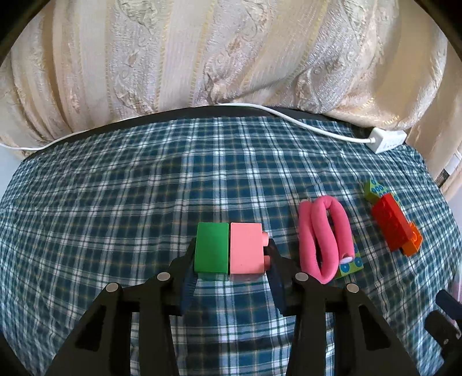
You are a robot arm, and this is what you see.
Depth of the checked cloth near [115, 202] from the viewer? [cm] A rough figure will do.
about 17 cm
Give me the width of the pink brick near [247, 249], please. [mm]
about 19 mm
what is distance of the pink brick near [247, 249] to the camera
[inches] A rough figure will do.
about 4 in
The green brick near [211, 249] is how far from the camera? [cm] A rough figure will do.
about 10 cm
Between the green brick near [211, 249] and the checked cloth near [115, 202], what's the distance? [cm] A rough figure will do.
about 14 cm
